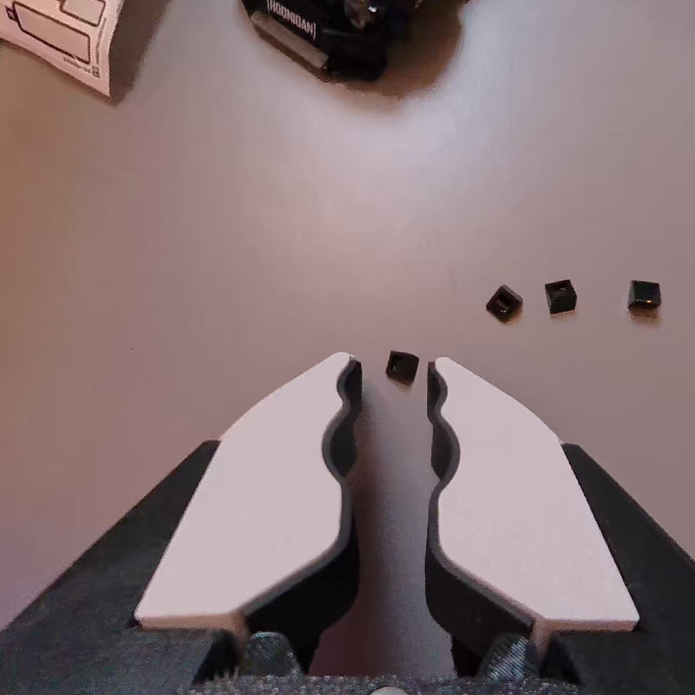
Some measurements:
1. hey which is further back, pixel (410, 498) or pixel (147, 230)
I'd go with pixel (147, 230).
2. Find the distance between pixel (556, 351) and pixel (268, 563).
The distance is about 11.2 centimetres.
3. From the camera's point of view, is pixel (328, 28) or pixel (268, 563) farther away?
Pixel (328, 28), it's more distant.
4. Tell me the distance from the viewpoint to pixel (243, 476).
It's roughly 8.5 centimetres from the lens.
